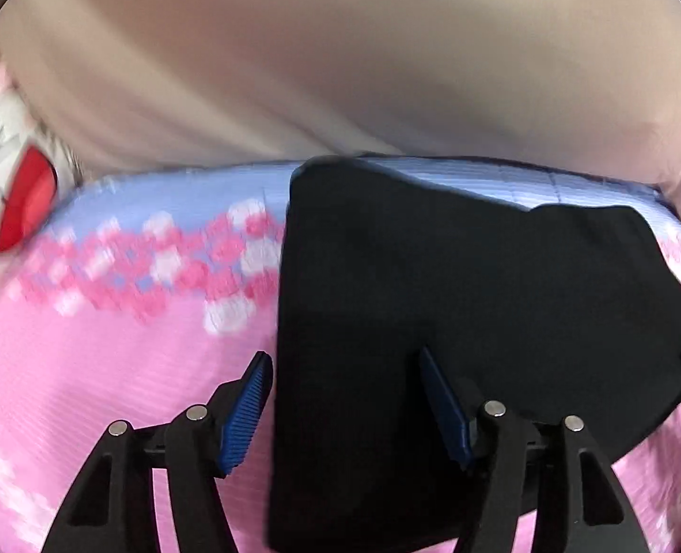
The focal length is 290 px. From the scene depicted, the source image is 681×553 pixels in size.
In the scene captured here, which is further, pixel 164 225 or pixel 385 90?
pixel 164 225

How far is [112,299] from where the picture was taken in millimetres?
190

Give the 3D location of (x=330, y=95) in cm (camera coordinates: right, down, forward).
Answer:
(-0.8, -14.7, 20.3)

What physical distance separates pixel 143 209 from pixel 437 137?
322 millimetres

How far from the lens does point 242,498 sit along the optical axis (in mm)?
103

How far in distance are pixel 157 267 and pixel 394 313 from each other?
0.20 meters

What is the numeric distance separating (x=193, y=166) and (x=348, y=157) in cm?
18.7

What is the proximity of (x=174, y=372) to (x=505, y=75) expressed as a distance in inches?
11.66

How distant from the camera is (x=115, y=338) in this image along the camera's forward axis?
165mm

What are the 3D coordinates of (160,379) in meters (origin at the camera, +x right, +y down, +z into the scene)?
(-0.111, 0.063, 0.147)

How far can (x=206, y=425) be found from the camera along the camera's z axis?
2.61 inches

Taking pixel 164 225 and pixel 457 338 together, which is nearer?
pixel 457 338

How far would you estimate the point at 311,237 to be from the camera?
0.16 meters

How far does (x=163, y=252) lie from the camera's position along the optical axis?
0.739 ft

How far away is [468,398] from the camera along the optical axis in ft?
0.26

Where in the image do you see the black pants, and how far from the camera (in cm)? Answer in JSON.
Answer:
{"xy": [440, 311], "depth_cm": 13.5}

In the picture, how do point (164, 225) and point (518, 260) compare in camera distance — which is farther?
point (164, 225)

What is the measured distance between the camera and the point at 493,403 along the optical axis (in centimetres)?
7.1

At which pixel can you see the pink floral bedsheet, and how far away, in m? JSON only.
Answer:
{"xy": [108, 372], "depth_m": 0.146}

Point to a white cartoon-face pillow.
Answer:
(8,197)
